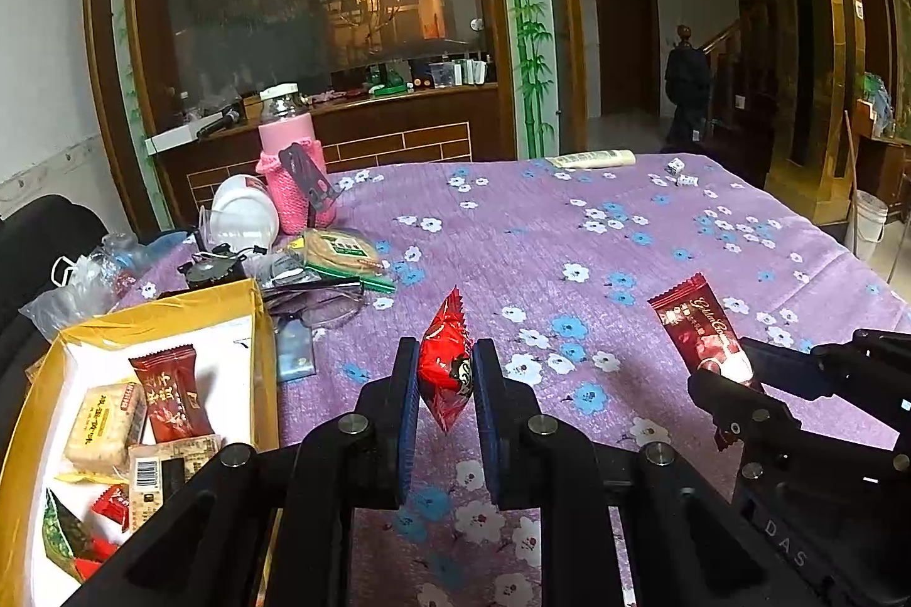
The side of the image the white tube must move toward to reach the round biscuit pack is the left.
Horizontally in the image, the white tube is, relative to the small bright red candy packet, to the right.
Which way the small bright red candy packet moves to reach the pink wrapped jar, left or right in the image: left.
To reach the white tub seen at (242, 214), the white tube would have to move horizontally in the image, toward the left.
toward the small bright red candy packet, the camera-relative depth direction for the white tube: closer
toward the round biscuit pack, the camera-relative depth direction for the small bright red candy packet: farther
the depth move for the small bright red candy packet to reach the pink wrapped jar, relative to the camera, is farther
